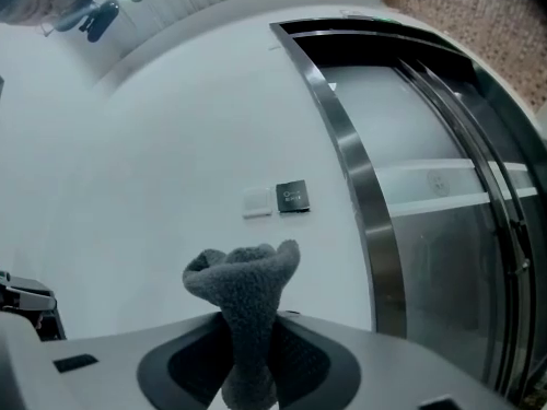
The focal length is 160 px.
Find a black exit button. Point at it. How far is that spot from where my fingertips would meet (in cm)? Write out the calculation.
Where the fingertips would meet: at (240, 301), depth ≈ 10.7 cm
Black exit button: at (292, 198), depth ≈ 42.4 cm
Ahead = object depth - fingertip depth = 42.4 - 10.7 = 31.7 cm
Right of the fingertips ≈ 11.7 cm
Down from the fingertips ≈ -12.2 cm
Distance = √(ahead² + right² + down²) = √(31.7² + 11.7² + (-12.2)²) = 35.9 cm
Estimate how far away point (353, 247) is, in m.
0.34
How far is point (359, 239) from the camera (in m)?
0.34
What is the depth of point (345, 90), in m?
0.70
